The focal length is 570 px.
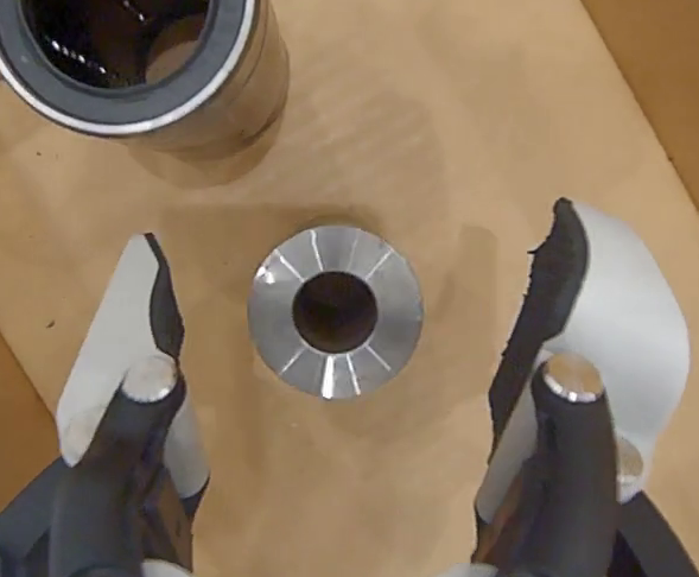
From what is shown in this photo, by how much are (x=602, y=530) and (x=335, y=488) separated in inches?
4.63

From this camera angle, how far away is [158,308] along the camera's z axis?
0.336ft

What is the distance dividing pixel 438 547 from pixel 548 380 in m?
0.117

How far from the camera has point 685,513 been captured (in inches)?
6.93

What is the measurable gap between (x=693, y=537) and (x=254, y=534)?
0.444ft

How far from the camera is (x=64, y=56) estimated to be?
10.2 centimetres

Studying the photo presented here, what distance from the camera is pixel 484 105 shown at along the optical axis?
157 mm

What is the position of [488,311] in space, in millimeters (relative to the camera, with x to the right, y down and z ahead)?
(40, 7, 167)

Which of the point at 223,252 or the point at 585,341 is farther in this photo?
the point at 223,252

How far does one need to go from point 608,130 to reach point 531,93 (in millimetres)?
24

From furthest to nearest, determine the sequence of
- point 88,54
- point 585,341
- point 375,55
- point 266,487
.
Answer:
point 266,487 → point 375,55 → point 88,54 → point 585,341

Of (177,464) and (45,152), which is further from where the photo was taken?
(45,152)

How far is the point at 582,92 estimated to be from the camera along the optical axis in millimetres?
154

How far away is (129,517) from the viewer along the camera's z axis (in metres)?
0.072

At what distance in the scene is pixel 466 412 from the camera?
0.566 ft

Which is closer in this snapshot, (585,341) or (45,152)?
(585,341)

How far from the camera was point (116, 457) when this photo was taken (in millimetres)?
79

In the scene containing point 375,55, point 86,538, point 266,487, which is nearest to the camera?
point 86,538

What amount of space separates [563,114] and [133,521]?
0.471 ft

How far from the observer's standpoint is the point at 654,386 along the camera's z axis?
0.086 metres

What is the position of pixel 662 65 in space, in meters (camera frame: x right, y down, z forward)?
(0.077, -0.055, 0.134)

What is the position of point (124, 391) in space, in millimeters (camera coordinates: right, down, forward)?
(-35, 16, 87)

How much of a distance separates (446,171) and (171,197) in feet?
0.264
